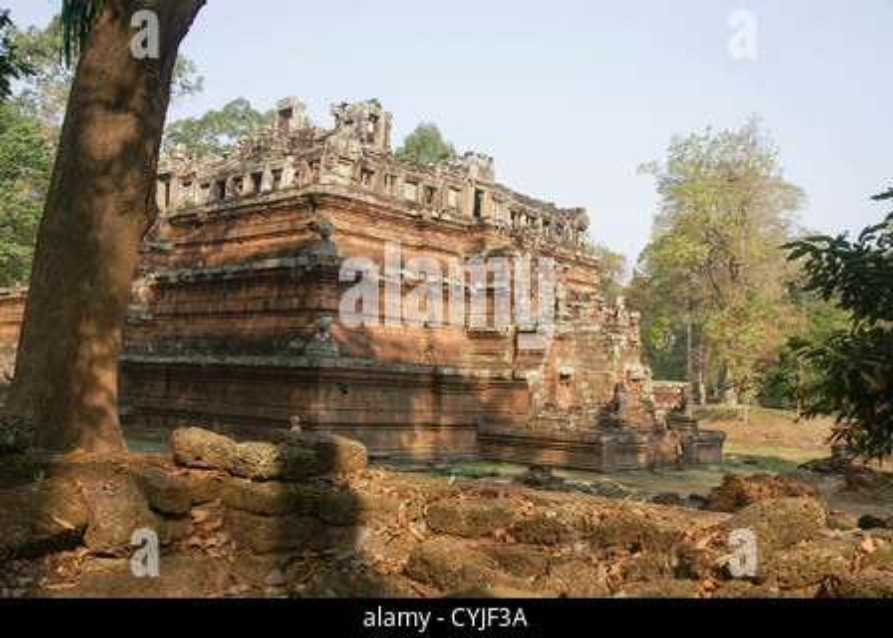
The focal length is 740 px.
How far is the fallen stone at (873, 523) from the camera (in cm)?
651.2
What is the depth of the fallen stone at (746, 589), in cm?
398.9
